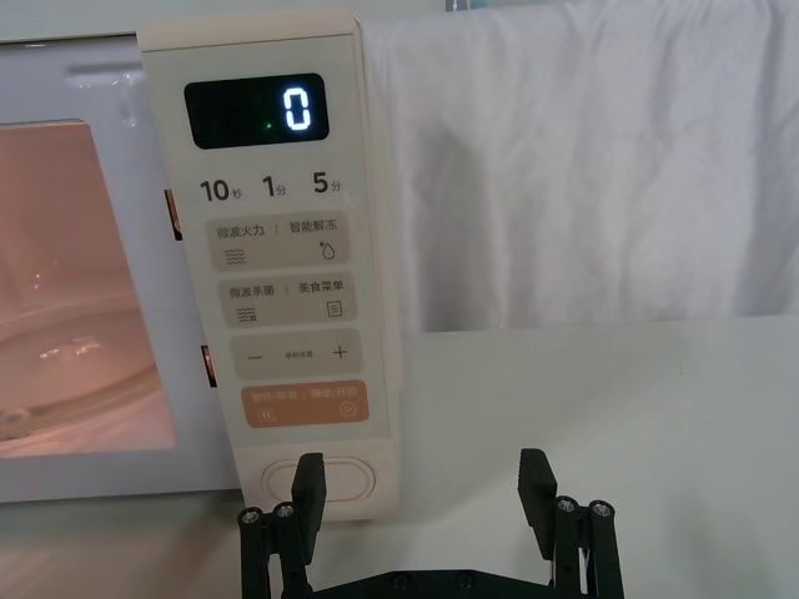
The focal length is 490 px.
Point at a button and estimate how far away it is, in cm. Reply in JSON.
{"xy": [347, 474], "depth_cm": 25.2}
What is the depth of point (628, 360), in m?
0.43
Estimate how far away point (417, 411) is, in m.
0.38
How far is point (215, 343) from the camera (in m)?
0.22
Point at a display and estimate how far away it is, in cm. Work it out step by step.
Location: (262, 111)
Endpoints: (189, 116), (324, 106)
Span in pixels = sqrt((324 - 189)^2 + (116 - 106)^2) = 135 px
True span: about 5.2 cm
Depth = focal length * true span / span in pixels = 490 * 5.2 / 135 = 18.9 cm
